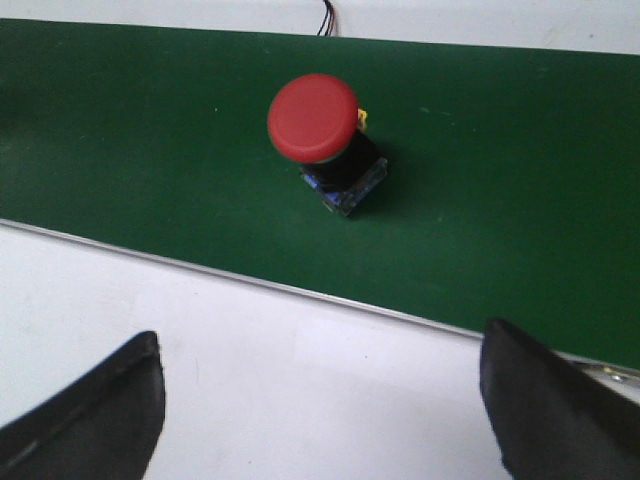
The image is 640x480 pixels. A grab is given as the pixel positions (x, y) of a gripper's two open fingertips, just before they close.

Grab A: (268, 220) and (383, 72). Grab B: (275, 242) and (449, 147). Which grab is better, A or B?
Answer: A

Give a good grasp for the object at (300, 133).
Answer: [[272, 182], [389, 112]]

